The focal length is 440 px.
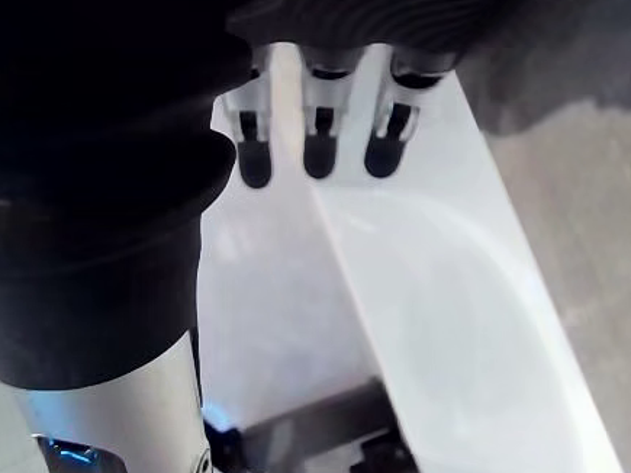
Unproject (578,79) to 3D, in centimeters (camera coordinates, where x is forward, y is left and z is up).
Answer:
(6.1, -3.8, 2.3)

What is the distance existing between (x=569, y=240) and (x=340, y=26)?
2.21 inches

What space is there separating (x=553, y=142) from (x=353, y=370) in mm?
486

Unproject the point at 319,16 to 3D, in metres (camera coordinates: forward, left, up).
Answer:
(0.078, -0.001, 0.040)

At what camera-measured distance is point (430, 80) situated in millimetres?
125

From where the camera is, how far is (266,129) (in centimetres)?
14.2

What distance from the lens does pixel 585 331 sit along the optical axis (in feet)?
0.236

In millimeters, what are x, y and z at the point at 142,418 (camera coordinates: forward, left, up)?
(68, 26, -27)

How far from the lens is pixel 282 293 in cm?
53.5

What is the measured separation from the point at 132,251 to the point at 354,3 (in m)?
0.055

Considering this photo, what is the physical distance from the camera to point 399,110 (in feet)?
0.527

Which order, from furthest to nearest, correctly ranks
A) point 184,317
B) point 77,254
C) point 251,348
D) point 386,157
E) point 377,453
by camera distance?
point 251,348 > point 377,453 > point 386,157 > point 184,317 > point 77,254

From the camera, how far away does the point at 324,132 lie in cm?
16.1

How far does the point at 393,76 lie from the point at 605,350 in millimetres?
92

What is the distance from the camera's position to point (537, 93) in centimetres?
6.6

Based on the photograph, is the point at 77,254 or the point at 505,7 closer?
the point at 77,254

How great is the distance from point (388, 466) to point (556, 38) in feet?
1.494

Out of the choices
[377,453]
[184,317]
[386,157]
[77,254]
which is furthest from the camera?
[377,453]

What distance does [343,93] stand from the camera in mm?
140

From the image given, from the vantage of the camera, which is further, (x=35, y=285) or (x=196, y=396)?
(x=196, y=396)

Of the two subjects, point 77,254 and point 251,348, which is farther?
point 251,348

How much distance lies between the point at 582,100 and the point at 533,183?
1.7 centimetres

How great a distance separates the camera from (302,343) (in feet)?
1.731
